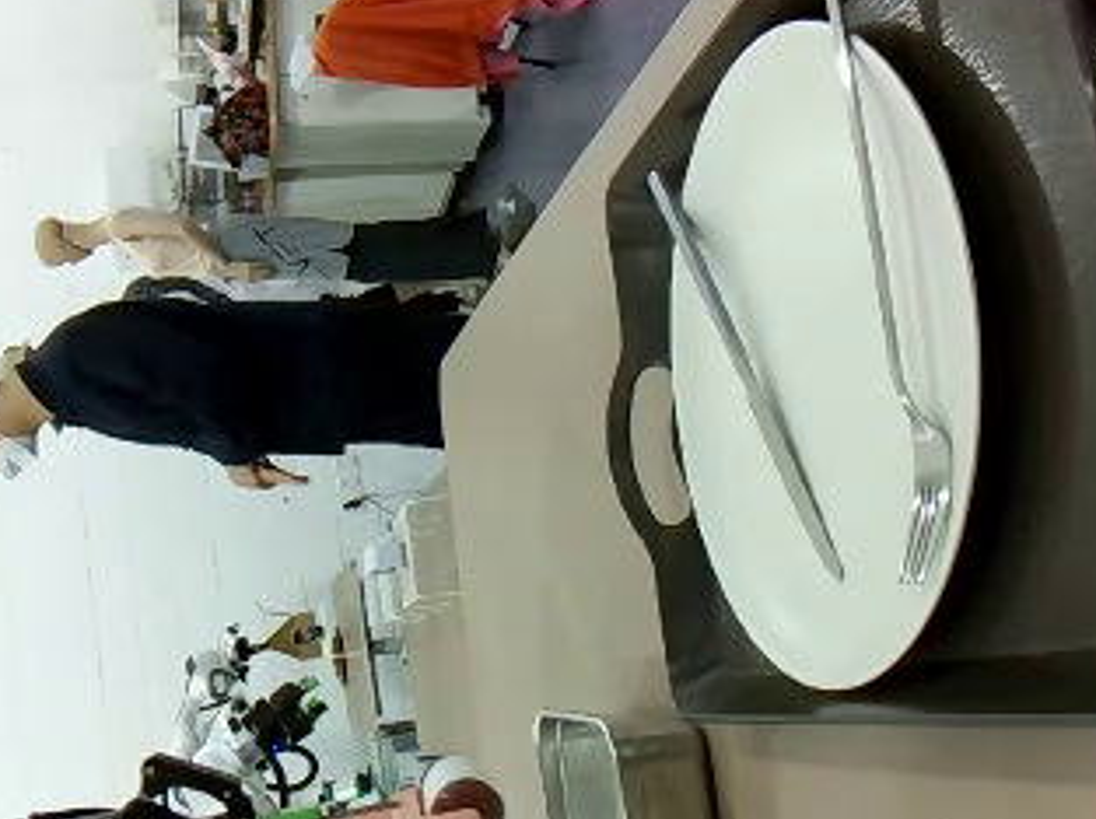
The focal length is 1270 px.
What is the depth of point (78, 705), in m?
4.305
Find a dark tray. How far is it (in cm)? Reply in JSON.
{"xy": [1066, 617], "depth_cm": 37.6}
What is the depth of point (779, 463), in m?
0.523
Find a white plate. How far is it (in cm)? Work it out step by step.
Location: (772, 194)
Edges: (826, 29), (826, 687)
Size in pixels = 687 - 29 = 658 px
True size: about 25.2 cm
Depth = focal length * true size / size in pixels = 1270 * 25.2 / 658 = 48.6 cm
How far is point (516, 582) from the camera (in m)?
1.095
